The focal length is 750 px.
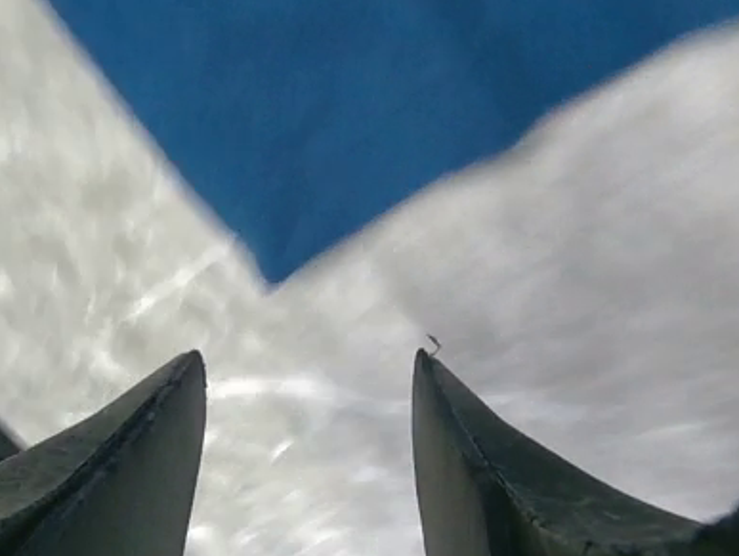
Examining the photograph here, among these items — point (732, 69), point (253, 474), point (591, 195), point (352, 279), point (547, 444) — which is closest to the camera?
point (732, 69)

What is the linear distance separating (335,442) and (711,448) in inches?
4.54

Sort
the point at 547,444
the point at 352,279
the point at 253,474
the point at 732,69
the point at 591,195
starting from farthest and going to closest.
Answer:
the point at 253,474
the point at 547,444
the point at 352,279
the point at 591,195
the point at 732,69

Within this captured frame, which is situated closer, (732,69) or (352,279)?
(732,69)

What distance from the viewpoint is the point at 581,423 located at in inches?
9.05

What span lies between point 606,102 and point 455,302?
6.7 centimetres

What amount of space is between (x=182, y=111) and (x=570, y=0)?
3.86 inches

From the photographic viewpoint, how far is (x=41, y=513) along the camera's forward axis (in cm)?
7.2

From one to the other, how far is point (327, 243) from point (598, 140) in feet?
0.247

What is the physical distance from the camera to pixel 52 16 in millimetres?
186

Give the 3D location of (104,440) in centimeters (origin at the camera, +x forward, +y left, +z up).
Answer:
(9.7, 3.5, -2.1)

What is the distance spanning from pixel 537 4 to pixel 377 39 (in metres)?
0.037

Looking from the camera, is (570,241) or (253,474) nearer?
(570,241)

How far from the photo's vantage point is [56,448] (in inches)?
3.73

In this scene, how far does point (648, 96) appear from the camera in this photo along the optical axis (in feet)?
0.582

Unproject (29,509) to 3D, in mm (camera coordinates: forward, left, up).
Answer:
(72, 34, -23)

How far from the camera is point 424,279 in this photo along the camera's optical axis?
0.211 metres

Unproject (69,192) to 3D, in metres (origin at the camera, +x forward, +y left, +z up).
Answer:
(0.212, 0.087, 0.025)

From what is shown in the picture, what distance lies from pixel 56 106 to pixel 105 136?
0.050 ft

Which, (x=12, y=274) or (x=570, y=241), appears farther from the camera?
(x=12, y=274)

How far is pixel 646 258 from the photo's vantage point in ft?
0.654

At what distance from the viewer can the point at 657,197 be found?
0.623ft

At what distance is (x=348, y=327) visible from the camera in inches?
8.79
